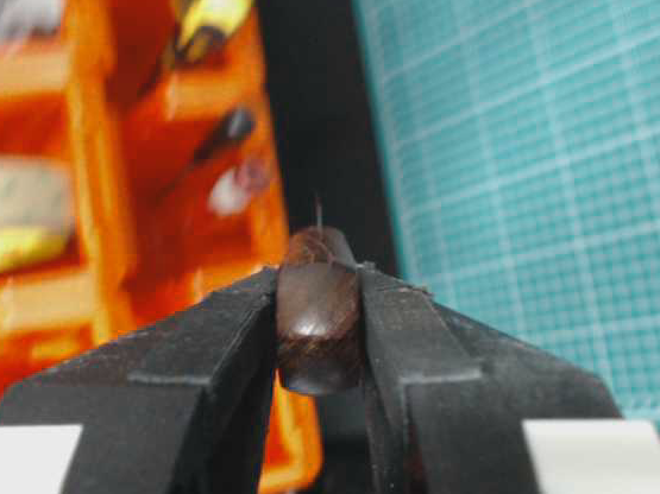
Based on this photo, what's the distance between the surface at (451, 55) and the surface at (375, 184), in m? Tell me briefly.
Approximately 0.112 m.
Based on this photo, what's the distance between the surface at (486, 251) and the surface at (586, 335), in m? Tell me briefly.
Approximately 0.088 m.
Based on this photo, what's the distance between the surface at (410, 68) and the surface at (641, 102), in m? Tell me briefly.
Approximately 0.178 m.
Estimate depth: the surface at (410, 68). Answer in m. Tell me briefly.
Roughly 0.551 m from the viewpoint.
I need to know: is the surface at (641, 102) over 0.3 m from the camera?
yes
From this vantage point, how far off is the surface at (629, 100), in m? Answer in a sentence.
I'd estimate 0.430 m.
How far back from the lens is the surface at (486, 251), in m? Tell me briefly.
About 0.505 m from the camera.
